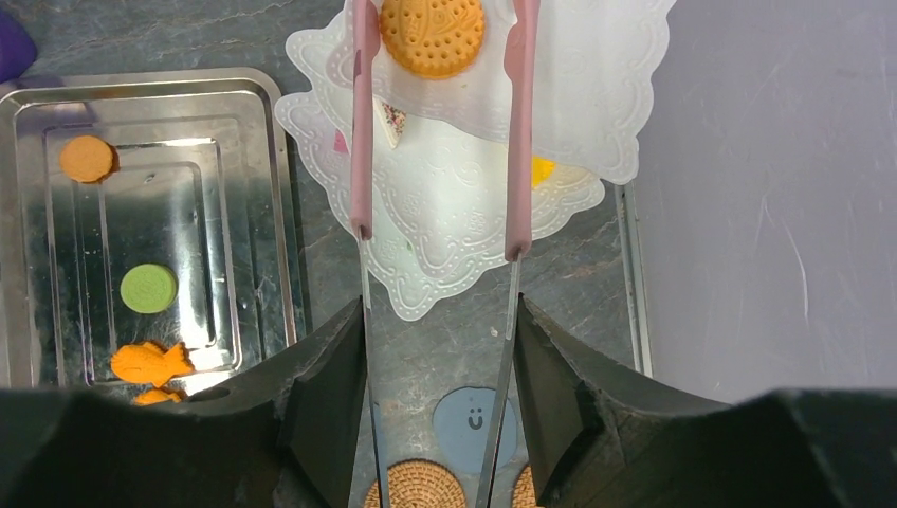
With the gripper at the image centre, which of its sides is more likely to bump the small orange pastry seen at column 144, row 364, left or right?
Answer:
left
For someone looking through this camera's viewfinder, is the round orange pastry seen at column 88, row 156 on their left or right?
Answer:
left
If this photo were rotated 180 degrees, would the round orange pastry seen at column 88, row 156 end up right of centre?
Answer:
yes
